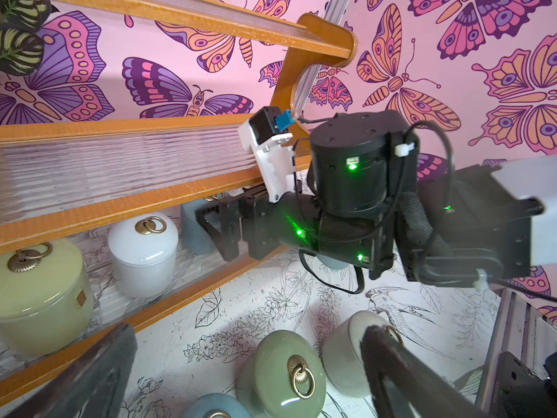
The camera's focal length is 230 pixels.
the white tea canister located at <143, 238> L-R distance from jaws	left by 11.6 cm
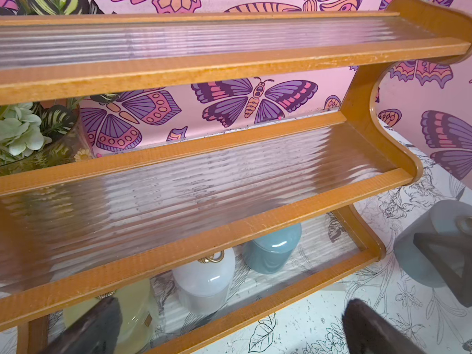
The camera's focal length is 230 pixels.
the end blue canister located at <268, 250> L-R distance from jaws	right by 4.4 cm
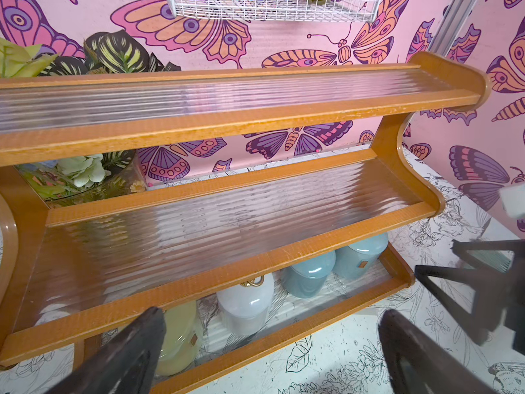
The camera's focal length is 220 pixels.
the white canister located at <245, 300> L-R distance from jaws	left by 3.4 cm
